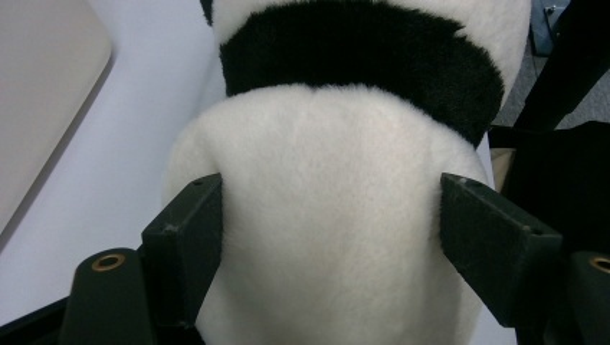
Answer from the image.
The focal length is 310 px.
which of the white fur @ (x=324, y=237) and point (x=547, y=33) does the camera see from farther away point (x=547, y=33)
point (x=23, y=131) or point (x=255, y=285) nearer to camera point (x=255, y=285)
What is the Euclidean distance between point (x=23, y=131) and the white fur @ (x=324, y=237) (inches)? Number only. 8.5
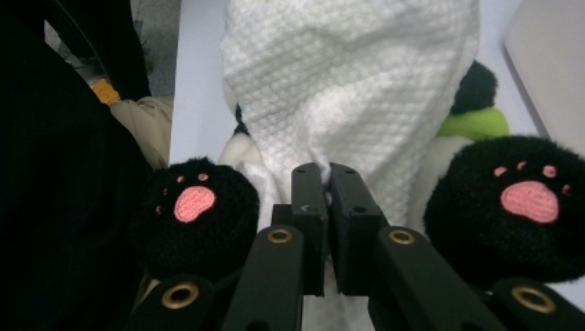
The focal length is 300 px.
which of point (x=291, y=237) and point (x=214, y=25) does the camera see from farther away point (x=214, y=25)
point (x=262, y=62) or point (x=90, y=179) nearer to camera point (x=262, y=62)
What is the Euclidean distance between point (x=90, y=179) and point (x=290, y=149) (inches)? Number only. 9.6
